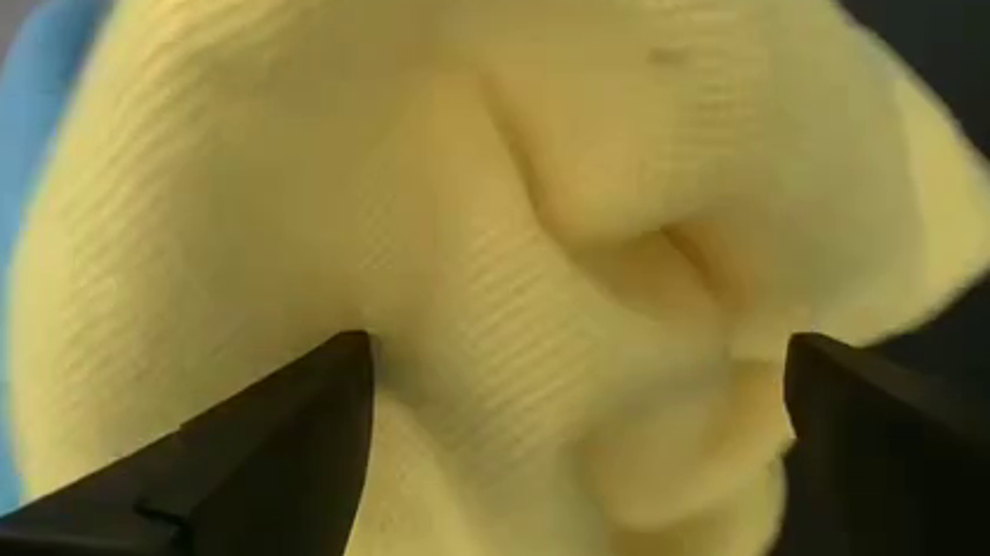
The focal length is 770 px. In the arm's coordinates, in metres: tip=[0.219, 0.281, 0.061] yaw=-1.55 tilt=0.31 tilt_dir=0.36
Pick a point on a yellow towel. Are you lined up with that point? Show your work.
Yellow towel: at (533, 220)
Spot straight below the gripper: (586, 381)
Offset right in the picture ≈ -0.008 m
Offset up in the picture ≈ 0.022 m
Picture right, in the arm's axes = (cos(yaw), sin(yaw)) = (cos(-1.55), sin(-1.55)) = (0.021, -1.000)
Picture up, in the arm's axes = (-sin(yaw), cos(yaw)) = (1.000, 0.021)
Move = offset right * picture right + offset up * picture up = -0.008 * (0.021, -1.000) + 0.022 * (1.000, 0.021) = (0.022, 0.008) m
New position = tip + move = (0.219, 0.281) + (0.022, 0.008) = (0.241, 0.289) m
Length of the move = sqrt(0.022^2 + 0.008^2) = 0.023 m
Lined up (within 0.02 m)? 0.023 >= 0.02, so no
